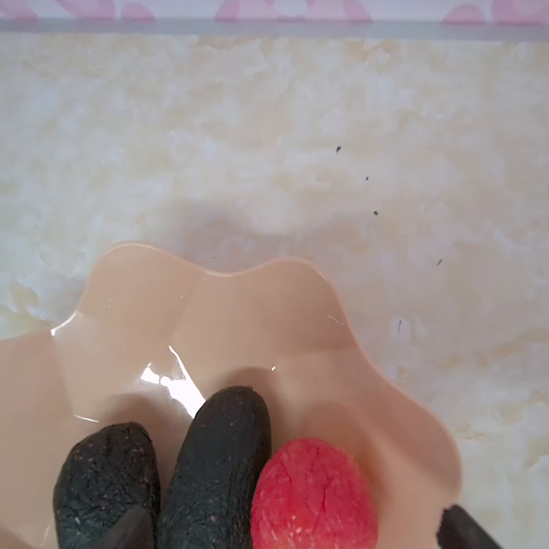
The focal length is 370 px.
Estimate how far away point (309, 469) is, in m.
0.154
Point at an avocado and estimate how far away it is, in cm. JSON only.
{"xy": [225, 451], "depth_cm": 17.6}
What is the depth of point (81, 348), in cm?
20.1
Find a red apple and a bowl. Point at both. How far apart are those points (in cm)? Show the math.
Red apple: at (315, 519), depth ≈ 14.5 cm
Bowl: at (174, 331), depth ≈ 21.3 cm
Offset across the image ≈ 10.3 cm
Depth offset = 21.3 - 14.5 = 6.8 cm
Total distance = sqrt(offset across the image^2 + depth offset^2) = sqrt(10.3^2 + 6.8^2) = 12.3 cm
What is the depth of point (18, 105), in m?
0.305
